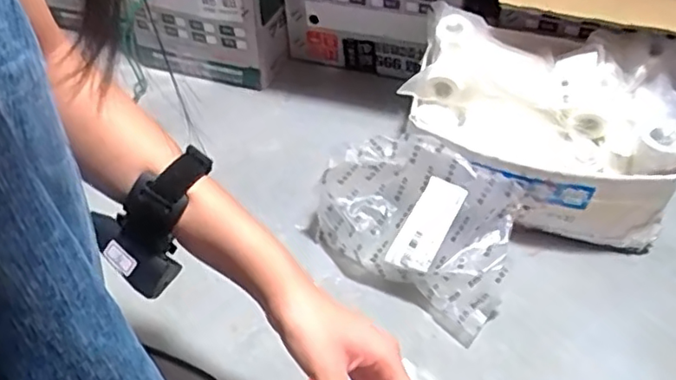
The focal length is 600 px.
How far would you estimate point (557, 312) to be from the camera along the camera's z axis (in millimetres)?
597

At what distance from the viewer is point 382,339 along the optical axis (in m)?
0.382

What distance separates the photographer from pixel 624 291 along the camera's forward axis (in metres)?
0.617

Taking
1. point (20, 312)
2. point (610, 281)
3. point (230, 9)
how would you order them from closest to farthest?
point (20, 312) → point (610, 281) → point (230, 9)

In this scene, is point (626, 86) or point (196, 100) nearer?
point (626, 86)

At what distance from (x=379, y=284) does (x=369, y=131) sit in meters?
0.232

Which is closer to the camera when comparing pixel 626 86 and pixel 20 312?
pixel 20 312

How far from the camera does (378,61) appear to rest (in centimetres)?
86.3

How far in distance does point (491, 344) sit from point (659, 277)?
205 millimetres

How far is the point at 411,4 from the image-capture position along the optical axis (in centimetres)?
77.4

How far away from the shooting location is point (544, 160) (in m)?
0.582

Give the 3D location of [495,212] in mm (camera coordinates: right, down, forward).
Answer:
(150, 21, 572)

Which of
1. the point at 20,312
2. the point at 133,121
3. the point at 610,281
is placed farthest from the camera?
the point at 610,281

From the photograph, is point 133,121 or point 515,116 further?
point 515,116

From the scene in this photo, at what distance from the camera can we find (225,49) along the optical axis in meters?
0.811

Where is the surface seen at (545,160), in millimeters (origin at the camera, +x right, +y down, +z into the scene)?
(202, -29, 583)

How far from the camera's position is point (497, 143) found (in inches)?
24.07

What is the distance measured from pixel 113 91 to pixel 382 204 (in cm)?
29.0

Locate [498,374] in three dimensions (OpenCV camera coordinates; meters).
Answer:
(0.148, 0.169, 0.551)

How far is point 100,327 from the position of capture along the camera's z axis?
26.5 cm

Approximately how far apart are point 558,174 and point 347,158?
0.201m

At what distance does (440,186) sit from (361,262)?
0.363 feet

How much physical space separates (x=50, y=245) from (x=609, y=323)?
0.531m
